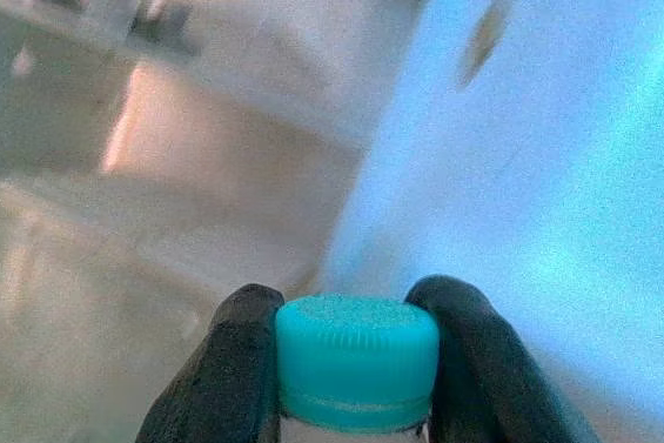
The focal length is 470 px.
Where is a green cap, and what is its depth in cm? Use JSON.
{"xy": [357, 357], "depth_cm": 7.4}
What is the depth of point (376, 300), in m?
0.088
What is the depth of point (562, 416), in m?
0.060
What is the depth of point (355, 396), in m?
0.075
